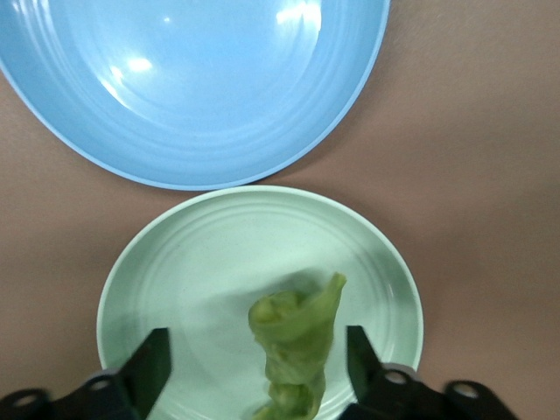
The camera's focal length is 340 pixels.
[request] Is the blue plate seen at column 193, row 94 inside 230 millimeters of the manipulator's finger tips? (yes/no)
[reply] Yes
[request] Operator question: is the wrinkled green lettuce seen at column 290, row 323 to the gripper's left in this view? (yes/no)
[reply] No
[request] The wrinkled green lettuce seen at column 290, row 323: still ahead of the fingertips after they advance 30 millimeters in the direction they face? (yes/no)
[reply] No
